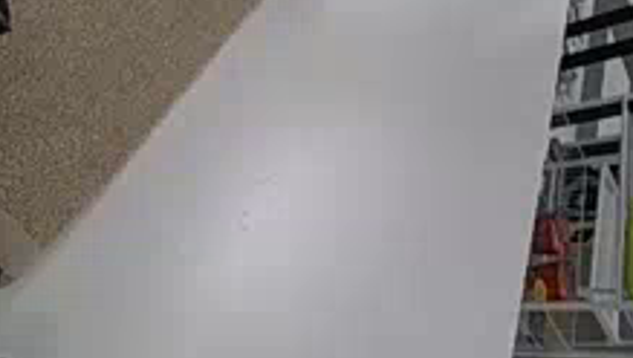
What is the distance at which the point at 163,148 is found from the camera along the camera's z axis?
302mm

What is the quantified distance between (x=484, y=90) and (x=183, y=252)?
41.1 centimetres

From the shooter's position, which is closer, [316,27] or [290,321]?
[290,321]

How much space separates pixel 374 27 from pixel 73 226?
298 mm

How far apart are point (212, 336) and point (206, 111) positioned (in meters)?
0.116

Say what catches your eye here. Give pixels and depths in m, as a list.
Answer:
- towel [105,10]: 0.272 m

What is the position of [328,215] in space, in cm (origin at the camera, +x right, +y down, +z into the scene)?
(0.6, 2.3, 39.8)

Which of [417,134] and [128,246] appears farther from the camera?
[417,134]

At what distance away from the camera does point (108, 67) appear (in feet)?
0.881

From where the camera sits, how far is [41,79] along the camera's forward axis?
0.243 meters

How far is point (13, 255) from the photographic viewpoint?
0.223 meters

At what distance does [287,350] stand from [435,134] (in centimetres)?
25.2

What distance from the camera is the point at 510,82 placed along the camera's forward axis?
68.3 cm

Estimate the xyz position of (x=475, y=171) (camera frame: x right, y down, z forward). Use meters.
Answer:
(0.141, -0.006, 0.579)

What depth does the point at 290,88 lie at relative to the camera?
388 millimetres

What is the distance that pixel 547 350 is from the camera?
5.850 feet

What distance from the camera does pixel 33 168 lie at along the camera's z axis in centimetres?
23.4

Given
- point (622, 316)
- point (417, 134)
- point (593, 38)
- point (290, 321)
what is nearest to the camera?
point (290, 321)
